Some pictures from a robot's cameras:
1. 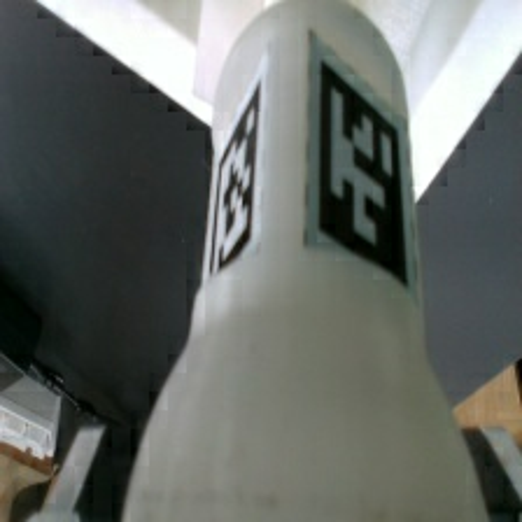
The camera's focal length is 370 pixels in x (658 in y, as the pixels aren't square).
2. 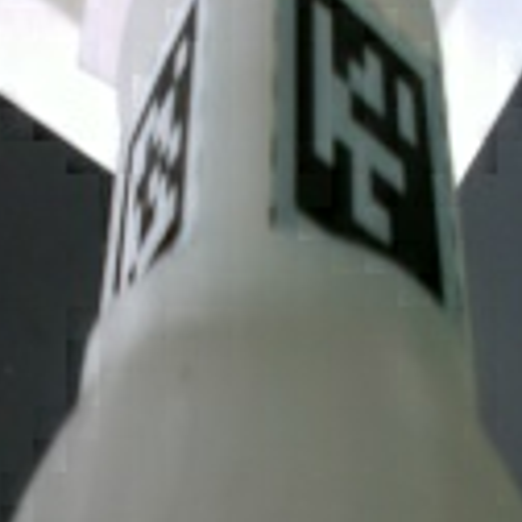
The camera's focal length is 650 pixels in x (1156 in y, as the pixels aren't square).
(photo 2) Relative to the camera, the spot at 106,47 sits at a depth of 5.8 inches.
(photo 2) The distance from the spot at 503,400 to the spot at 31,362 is 6.9 inches.
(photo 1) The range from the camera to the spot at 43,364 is 14.2 inches.
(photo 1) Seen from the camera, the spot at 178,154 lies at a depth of 8.6 inches.
